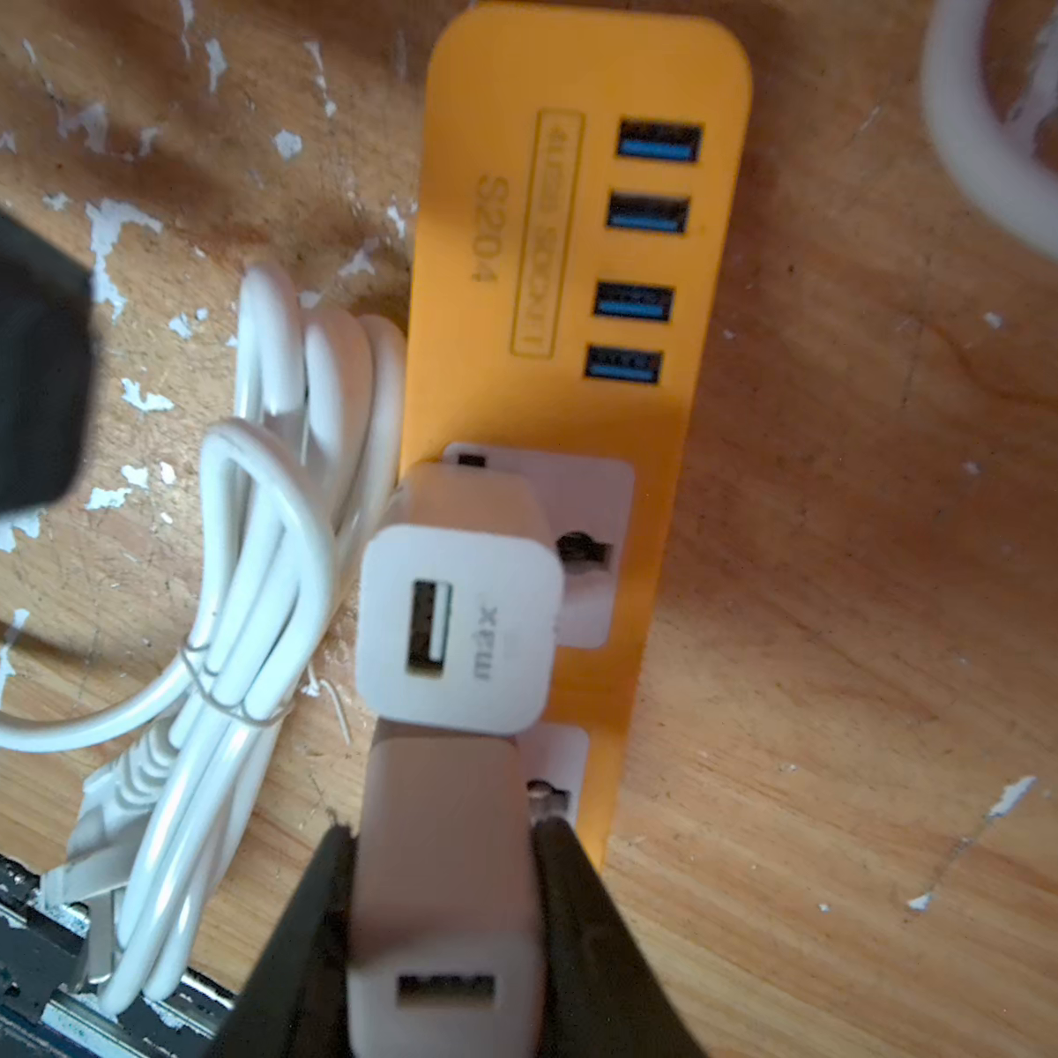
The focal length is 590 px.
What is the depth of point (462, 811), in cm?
7.8
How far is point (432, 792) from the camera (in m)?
0.081
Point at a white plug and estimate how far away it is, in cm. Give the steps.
Pixel: (461, 582)
Opposite edges: (360, 584), (558, 611)
Size in the image = sqrt((558 - 360)**2 + (611 - 584)**2) = 200 px
True size ~ 2.7 cm
Distance = focal length * true size / size in the image = 590 * 2.7 / 200 = 8.0 cm
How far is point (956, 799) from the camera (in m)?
0.138
